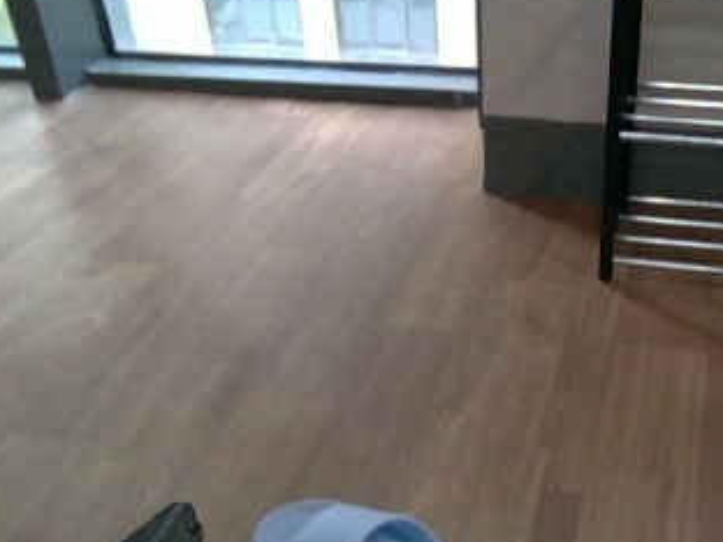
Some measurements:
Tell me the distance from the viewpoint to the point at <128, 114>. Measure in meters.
about 1.68 meters
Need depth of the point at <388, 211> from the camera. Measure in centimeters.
about 131 centimeters
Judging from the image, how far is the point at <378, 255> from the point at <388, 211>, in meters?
about 0.13 meters
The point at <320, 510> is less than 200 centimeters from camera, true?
yes
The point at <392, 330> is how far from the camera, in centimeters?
about 105 centimeters
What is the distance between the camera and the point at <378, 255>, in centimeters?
about 120 centimeters
